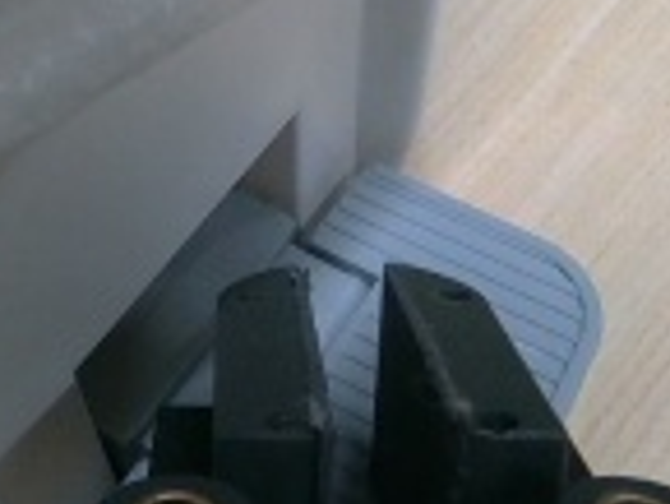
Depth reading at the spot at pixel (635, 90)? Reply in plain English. The spot at pixel (635, 90) lies at roughly 16.5 centimeters from the camera.
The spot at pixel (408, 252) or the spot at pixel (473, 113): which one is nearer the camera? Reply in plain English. Between the spot at pixel (408, 252) and the spot at pixel (473, 113), the one that comes first in depth is the spot at pixel (408, 252).
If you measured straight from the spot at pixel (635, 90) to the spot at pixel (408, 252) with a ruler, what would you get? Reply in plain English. A string stretched from the spot at pixel (635, 90) to the spot at pixel (408, 252) would measure 6.8 centimeters.
